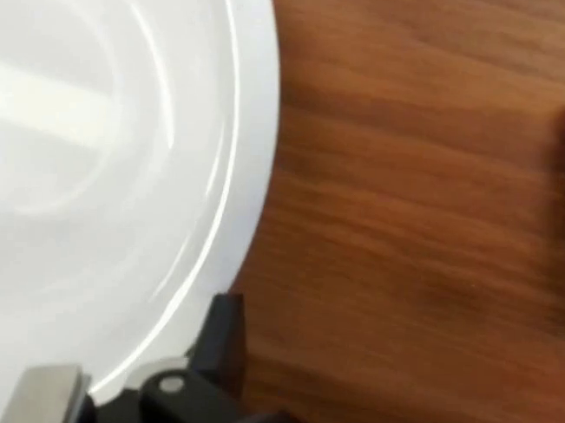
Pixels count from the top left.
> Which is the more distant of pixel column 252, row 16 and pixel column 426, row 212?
pixel column 426, row 212
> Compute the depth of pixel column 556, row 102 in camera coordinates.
roughly 208 mm
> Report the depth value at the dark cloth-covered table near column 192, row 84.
no dark cloth-covered table visible
